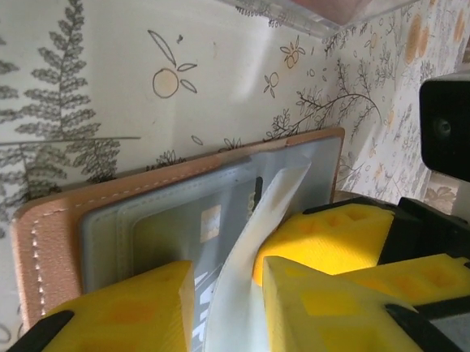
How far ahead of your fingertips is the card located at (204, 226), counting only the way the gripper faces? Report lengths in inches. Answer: roughly 0.5 inches
